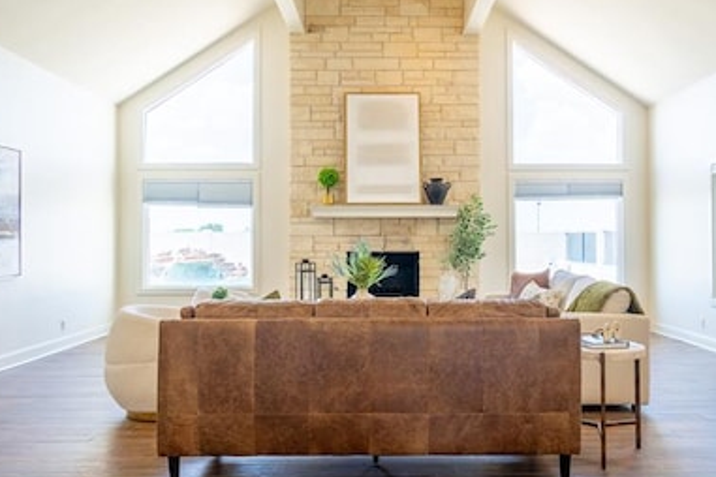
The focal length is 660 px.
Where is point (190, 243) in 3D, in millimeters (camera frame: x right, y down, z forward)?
(-2150, 72, 8637)

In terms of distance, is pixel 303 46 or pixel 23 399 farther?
pixel 303 46

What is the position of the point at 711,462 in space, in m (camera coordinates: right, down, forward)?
(1.80, 1.14, 3.21)

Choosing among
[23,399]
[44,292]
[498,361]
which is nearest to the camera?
[498,361]

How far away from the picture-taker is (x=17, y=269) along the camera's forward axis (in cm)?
624

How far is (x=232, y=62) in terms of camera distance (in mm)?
8717

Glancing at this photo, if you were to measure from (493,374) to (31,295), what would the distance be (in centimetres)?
522

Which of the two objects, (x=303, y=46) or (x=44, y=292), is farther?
(x=303, y=46)

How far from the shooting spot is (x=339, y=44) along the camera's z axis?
8321mm

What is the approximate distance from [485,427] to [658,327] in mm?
6023

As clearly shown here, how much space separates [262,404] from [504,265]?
19.4 ft

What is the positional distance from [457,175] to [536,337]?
5.51m

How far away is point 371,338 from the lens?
9.61ft

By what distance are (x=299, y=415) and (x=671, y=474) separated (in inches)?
71.9

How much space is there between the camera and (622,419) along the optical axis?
404 centimetres

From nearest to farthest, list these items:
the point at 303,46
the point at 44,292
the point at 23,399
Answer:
the point at 23,399, the point at 44,292, the point at 303,46

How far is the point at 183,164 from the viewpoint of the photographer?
341 inches

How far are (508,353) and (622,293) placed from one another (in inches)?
82.8

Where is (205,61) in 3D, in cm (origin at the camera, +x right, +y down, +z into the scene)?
(-193, -226, 866)

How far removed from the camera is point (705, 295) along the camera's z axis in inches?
270

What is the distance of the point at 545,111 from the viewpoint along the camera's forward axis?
28.0 feet

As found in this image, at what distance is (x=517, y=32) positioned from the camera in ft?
27.9

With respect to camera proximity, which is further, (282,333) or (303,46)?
(303,46)
